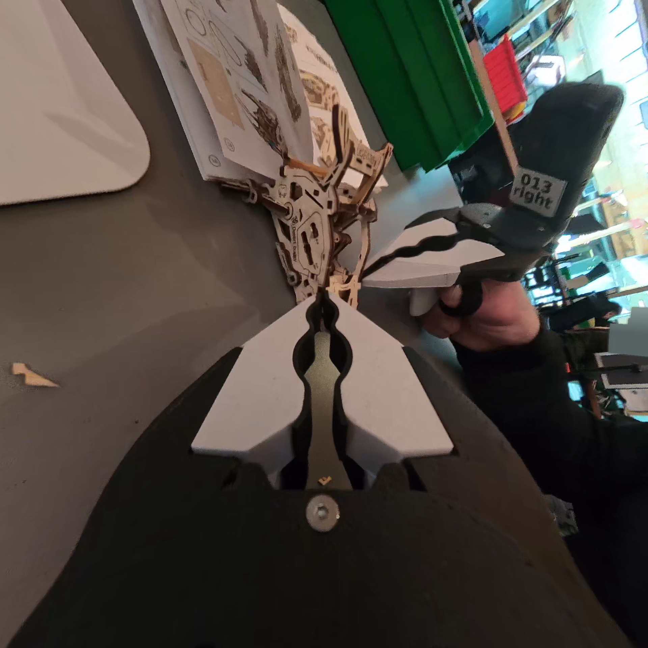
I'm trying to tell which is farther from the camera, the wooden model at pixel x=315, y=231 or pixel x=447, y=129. Pixel x=447, y=129 is the farther one.
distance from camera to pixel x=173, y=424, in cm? Estimated at 6.9 cm.
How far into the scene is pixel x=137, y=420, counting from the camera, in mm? Close to 101 mm.
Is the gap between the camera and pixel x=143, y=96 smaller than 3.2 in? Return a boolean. false
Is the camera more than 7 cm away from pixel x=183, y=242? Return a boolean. true
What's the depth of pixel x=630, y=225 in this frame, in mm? It's roughly 4615 mm from the lens.
